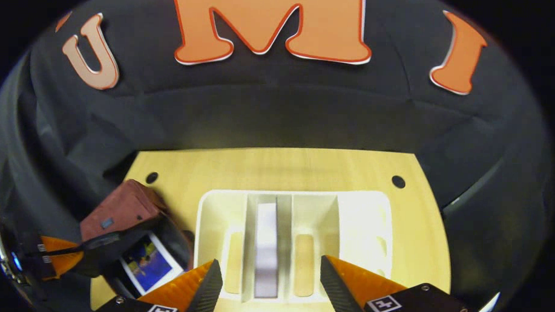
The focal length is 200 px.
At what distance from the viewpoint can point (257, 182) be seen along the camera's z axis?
0.553 metres

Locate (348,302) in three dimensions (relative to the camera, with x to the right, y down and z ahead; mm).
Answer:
(41, 85, 70)

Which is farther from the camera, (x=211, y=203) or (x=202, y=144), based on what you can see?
(x=202, y=144)

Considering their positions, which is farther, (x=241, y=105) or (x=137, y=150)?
(x=137, y=150)

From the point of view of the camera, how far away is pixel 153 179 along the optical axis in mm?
580

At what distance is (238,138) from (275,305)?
508 millimetres

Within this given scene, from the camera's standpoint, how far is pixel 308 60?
31.4 cm

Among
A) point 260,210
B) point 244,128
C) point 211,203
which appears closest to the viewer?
point 260,210

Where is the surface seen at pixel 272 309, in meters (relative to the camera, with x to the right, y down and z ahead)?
(-0.003, 0.394, 0.312)

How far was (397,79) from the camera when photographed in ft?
1.036

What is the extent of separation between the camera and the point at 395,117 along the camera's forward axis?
1.352 feet

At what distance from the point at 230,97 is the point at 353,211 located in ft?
1.184

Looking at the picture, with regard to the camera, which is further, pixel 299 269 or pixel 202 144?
pixel 202 144

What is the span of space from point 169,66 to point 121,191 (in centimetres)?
39.1

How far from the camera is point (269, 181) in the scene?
1.807ft

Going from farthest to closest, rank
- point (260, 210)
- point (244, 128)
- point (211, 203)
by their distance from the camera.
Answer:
point (244, 128)
point (211, 203)
point (260, 210)

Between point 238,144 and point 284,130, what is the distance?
15.6cm

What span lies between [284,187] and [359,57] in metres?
0.416

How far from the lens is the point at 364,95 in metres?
0.371

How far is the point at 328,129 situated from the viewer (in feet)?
1.595

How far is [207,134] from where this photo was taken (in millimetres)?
524

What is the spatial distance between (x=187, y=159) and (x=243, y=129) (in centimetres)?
27.6

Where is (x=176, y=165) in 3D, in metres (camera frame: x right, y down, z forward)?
(-0.354, 0.031, 0.617)
